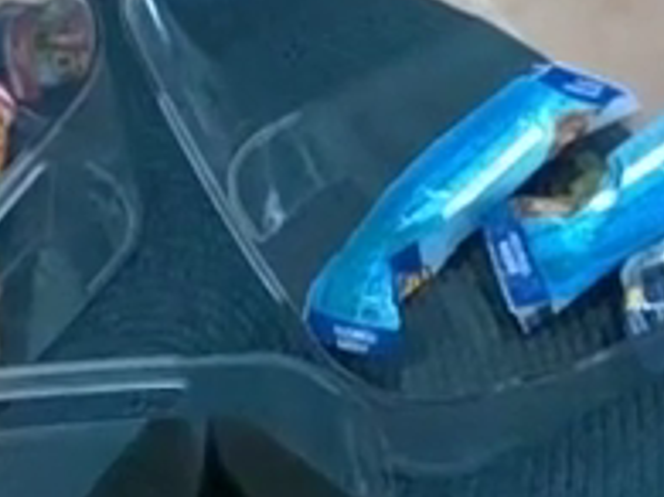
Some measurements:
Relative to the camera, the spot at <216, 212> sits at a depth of 0.40 m.
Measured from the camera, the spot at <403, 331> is 0.37 m away.
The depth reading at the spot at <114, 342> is 0.38 m.
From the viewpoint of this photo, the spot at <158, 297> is 0.39 m away.
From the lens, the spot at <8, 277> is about 0.39 m away.
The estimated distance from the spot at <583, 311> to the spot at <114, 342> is 0.15 m.
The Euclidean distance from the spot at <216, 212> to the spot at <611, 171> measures 0.13 m.
